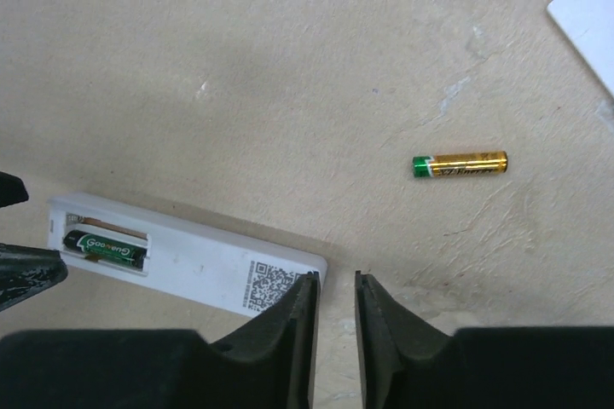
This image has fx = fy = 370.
> Does reaching the green-labelled battery @ x=87, y=243 mean moving the hand left or right? Use a full sentence.
For alignment with the green-labelled battery @ x=87, y=243, the direction of travel is left.
> Left or right: which way must the jaws travel to line up with the gold-orange battery @ x=484, y=162? Use a full sentence.
Compared with the jaws, the gold-orange battery @ x=484, y=162 is off to the right.
